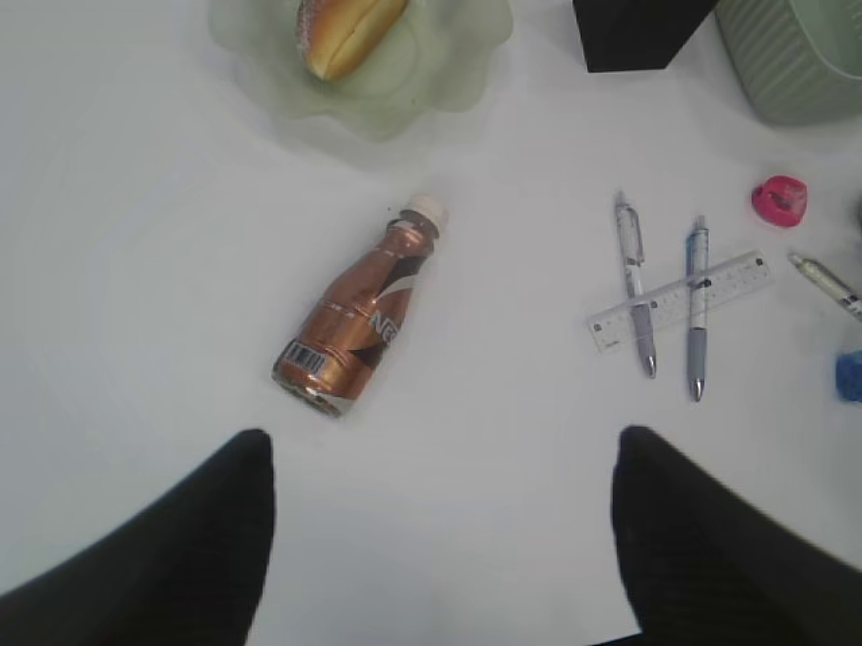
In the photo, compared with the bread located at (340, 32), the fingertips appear lower.
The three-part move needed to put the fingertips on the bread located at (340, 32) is 2.8 inches to the left, 3.2 inches up and 16.0 inches forward.
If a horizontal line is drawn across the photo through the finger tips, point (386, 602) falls below it.
